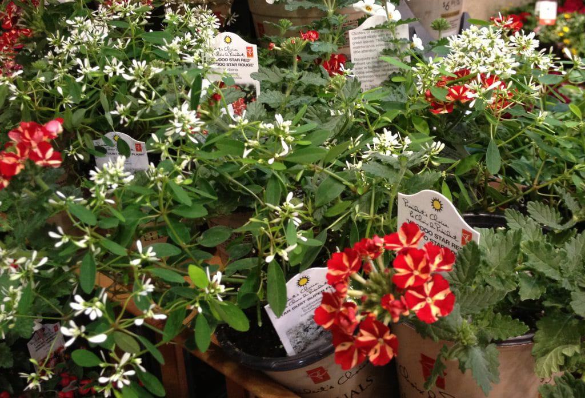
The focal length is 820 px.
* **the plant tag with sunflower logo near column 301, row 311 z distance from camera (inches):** 25
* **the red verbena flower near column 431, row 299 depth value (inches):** 19
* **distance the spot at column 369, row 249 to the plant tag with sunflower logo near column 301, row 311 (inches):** 5
